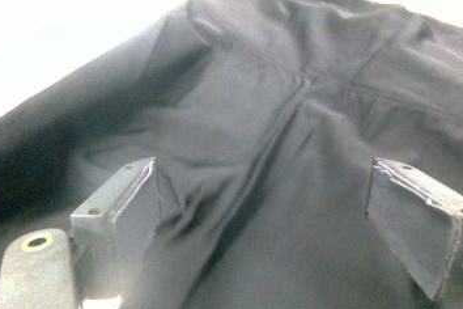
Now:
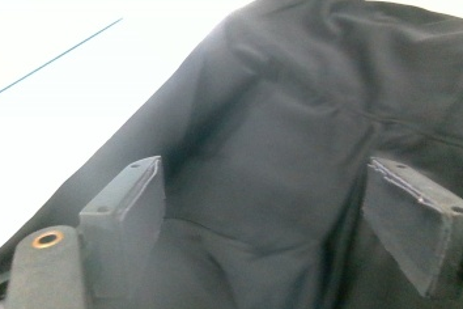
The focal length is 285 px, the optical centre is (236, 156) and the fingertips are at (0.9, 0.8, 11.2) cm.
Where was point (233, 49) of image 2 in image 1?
[192, 23]
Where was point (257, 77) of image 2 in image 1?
[211, 47]
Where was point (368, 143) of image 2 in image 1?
[299, 94]
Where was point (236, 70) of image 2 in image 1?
[192, 40]
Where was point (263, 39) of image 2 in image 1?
[221, 17]
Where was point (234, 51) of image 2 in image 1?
[193, 25]
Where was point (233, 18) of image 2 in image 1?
out of view
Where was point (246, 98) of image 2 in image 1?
[202, 63]
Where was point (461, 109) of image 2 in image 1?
[369, 66]
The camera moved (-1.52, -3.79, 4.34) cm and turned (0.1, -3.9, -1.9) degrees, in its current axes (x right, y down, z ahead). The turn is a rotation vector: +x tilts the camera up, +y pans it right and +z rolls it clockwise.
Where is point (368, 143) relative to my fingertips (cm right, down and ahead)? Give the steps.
Match in image 1: (299, 94)
Lens distortion: small
Without the rotation = (299, 94) rotated by (-0.1, 3.9, 1.9) degrees = (322, 96)
Parallax in y = 96 - 143 = -47 px
Pixels from centre = 96 - 156 = -60 px
Depth = (focal length * move down - pixels from centre * move ahead) / parallax = (285 * (-3.79) - (-60) * 4.34) / (-47) = (-1080.15 - (-260.4)) / (-47) = -819.75 / (-47) = 17.4 cm
Right of the camera = (x - centre x) * depth / focal length = (368 - 236) * 17.4 / 285 = 8.1 cm
Down from the camera = (y - centre y) * depth / focal length = (143 - 156) * 17.4 / 285 = -0.8 cm
From the fingertips = (right, down, depth) - fingertips = (8.1, -0.8, 17.4) - (0.9, 0.8, 11.2) = (7.2, -1.6, 6.2) cm
Between the fingers? no
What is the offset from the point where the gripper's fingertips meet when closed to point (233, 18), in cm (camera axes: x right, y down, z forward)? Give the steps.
Match in image 1: out of view, so can't triangulate
Depth by eye ≈ 26.4 cm
Right of the camera = (x - centre x) * depth / focal length = (233 - 236) * 26.4 / 285 = -0.3 cm
Down from the camera = (y - centre y) * depth / focal length = (18 - 156) * 26.4 / 285 = -12.8 cm
From the fingertips = (right, down, depth) - fingertips = (-0.3, -12.8, 26.4) - (0.9, 0.8, 11.2) = (-1.2, -13.6, 15.2) cm
Between the fingers? no
